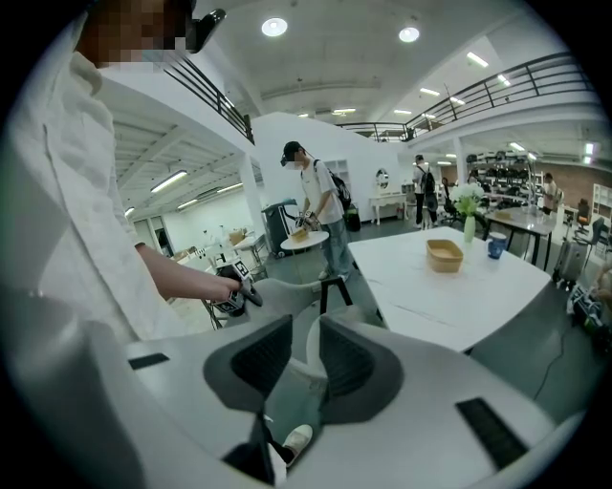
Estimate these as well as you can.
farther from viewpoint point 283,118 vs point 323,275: Point 283,118
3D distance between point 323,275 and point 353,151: 3.52 meters
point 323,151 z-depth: 3.37 meters
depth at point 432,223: 2.74 meters
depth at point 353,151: 3.43 meters
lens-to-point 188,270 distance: 0.30 meters
